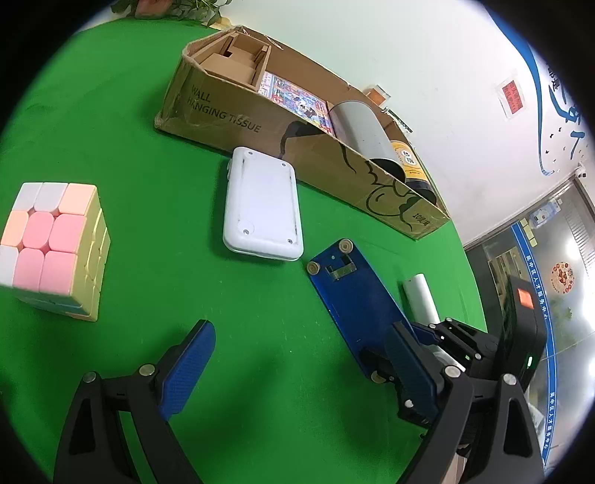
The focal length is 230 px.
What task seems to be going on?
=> Handling objects on a green table
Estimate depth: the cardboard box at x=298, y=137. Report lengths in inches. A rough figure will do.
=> 7 inches
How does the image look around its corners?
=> Dark, with black rounded edges
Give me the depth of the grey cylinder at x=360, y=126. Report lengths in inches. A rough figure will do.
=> 10 inches
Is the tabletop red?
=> No, it's green.
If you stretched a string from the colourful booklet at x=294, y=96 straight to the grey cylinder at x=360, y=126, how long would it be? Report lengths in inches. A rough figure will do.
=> 4 inches
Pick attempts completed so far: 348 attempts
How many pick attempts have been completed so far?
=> So far, 348 pick attempts have been completed.
